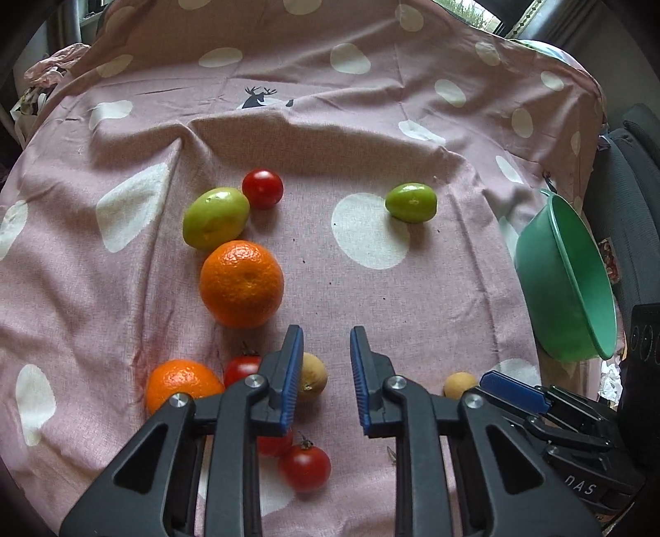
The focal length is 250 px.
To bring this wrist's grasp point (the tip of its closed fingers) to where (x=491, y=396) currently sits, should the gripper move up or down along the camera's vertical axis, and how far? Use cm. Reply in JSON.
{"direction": "down", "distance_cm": 3.6}

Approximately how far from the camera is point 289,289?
16.0cm

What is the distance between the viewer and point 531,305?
0.610 ft

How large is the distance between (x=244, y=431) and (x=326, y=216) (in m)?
0.16

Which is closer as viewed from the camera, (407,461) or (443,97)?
(407,461)

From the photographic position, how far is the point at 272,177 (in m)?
0.17

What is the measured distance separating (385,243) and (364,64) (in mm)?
312

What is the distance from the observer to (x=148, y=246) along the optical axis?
115 mm

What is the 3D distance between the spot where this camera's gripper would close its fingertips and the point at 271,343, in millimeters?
38

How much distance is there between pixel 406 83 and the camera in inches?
12.01

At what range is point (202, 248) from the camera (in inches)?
5.49

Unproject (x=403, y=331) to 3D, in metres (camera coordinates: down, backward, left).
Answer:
(0.043, -0.168, -0.051)

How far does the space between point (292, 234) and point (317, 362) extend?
91mm

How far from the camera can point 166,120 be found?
0.18m

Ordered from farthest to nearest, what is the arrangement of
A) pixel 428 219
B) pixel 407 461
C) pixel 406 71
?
1. pixel 406 71
2. pixel 428 219
3. pixel 407 461

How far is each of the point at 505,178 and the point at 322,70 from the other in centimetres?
32.1

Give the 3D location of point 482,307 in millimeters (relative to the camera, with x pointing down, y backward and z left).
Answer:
(31, -181, -125)

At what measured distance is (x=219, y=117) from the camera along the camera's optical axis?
0.16 meters

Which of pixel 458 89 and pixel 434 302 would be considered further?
pixel 458 89

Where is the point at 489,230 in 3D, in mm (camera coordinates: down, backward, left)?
(-37, -201, -148)

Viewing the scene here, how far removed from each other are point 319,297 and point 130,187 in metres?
0.15

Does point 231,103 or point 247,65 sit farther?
point 247,65

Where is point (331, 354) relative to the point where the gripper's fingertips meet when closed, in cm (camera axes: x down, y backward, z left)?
(1.7, -2.0, -0.1)

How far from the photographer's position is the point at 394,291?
180mm

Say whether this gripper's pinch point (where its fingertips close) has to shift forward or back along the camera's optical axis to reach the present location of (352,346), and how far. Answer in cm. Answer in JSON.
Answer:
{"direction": "back", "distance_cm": 1.9}

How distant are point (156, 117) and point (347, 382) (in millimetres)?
302

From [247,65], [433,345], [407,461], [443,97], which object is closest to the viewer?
[407,461]
